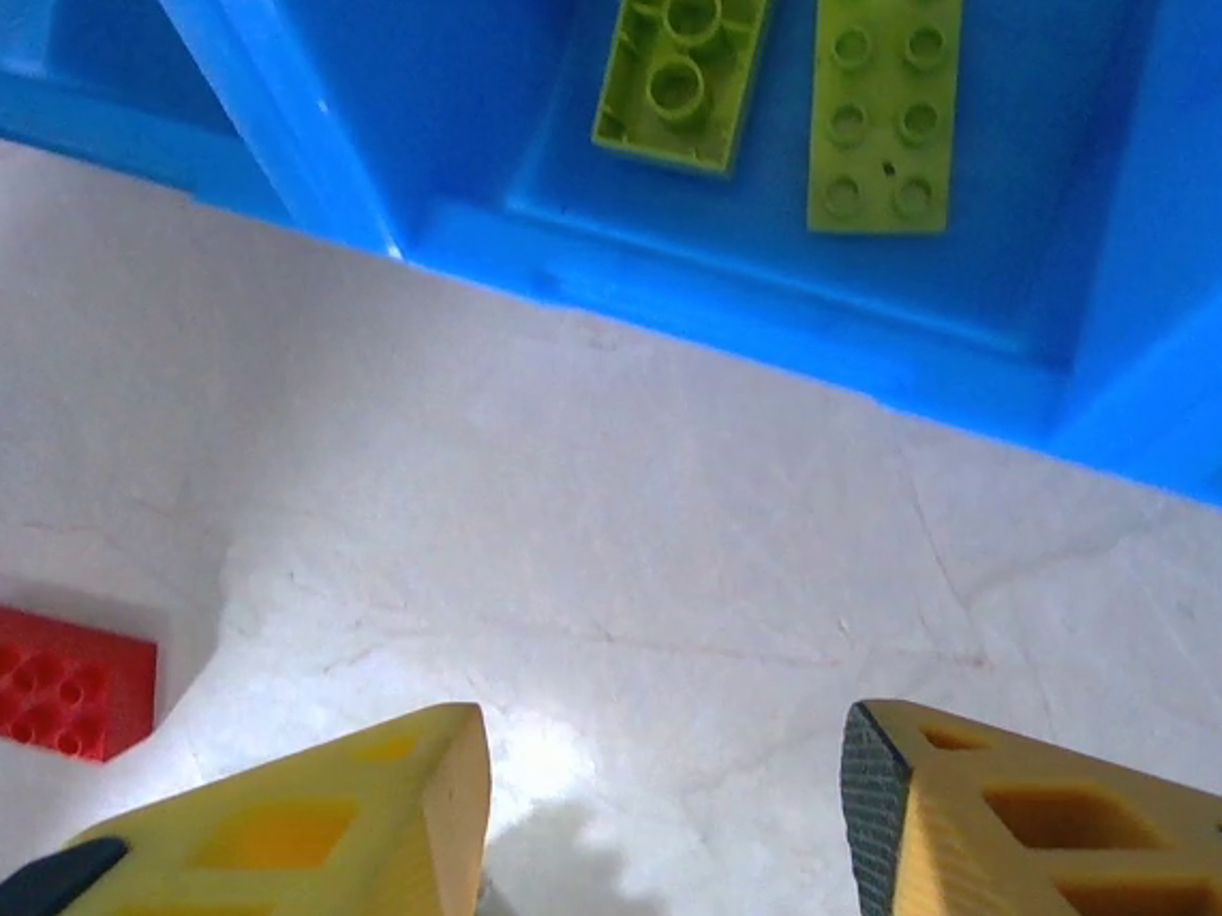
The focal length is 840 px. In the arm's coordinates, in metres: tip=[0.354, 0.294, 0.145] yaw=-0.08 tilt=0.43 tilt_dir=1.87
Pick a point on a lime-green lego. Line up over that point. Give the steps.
Lime-green lego: pixel (889, 22)
Spot straight below the gripper: (747, 532)
Error right in the image ≈ 0.034 m
Error up in the image ≈ 0.119 m
Image right, in the arm's axes = (cos(yaw), sin(yaw)) = (cos(-0.08), sin(-0.08)) = (0.997, -0.080)
Image up, in the arm's axes = (-sin(yaw), cos(yaw)) = (0.080, 0.997)
Move = error right × image right + error up × image up = 0.034 × (0.997, -0.080) + 0.119 × (0.080, 0.997) = (0.043, 0.116) m
Target = tip + move = (0.354, 0.294) + (0.043, 0.116) = (0.397, 0.410) m
Length of the move = √(0.043² + 0.116²) = 0.124 m
Lined up already (within 0.02 m)? 0.124 ≥ 0.02, so no
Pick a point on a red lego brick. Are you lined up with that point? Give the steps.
Red lego brick: pixel (67, 685)
Spot straight below the gripper: (747, 532)
Error right in the image ≈ -0.199 m
Error up in the image ≈ -0.047 m
Image right, in the arm's axes = (cos(yaw), sin(yaw)) = (cos(-0.08), sin(-0.08)) = (0.997, -0.080)
Image up, in the arm's axes = (-sin(yaw), cos(yaw)) = (0.080, 0.997)
Move = error right × image right + error up × image up = -0.199 × (0.997, -0.080) + (-0.047) × (0.080, 0.997) = (-0.202, -0.031) m
Target = tip + move = (0.354, 0.294) + (-0.202, -0.031) = (0.152, 0.263) m
Length of the move = √((-0.202)² + (-0.031)²) = 0.204 m
Lined up (within 0.02 m)? 0.204 ≥ 0.02, so no
